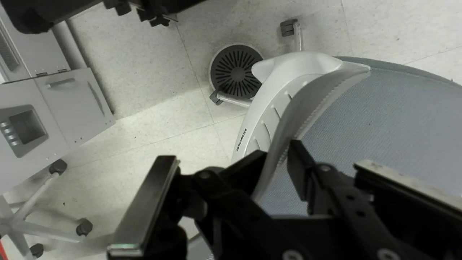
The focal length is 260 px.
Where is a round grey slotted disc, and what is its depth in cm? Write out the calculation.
Location: (233, 78)
Edges: (229, 94), (245, 45)
Apparent size = √((245 − 229)² + (94 − 45)²) = 52 px
Real size ≈ 20.5 cm
Depth = focal length × real size / apparent size = 260 × 20.5 / 52 = 102.5 cm
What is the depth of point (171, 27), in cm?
106.4
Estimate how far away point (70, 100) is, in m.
0.941
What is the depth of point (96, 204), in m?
1.392
